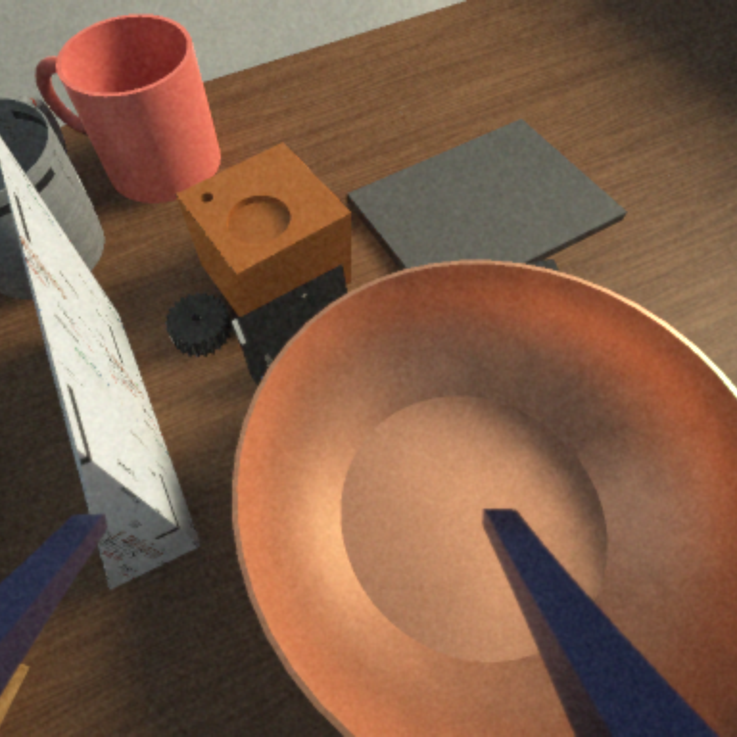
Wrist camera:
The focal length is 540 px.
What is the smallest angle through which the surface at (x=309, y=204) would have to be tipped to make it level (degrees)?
around 0 deg
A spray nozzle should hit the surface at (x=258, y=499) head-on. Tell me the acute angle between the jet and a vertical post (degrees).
around 69 deg
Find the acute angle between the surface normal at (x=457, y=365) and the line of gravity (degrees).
around 43 deg
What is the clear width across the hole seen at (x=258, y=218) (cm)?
around 3 cm
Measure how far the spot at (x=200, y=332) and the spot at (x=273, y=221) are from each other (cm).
around 8 cm
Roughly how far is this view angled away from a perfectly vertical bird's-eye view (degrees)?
around 28 deg
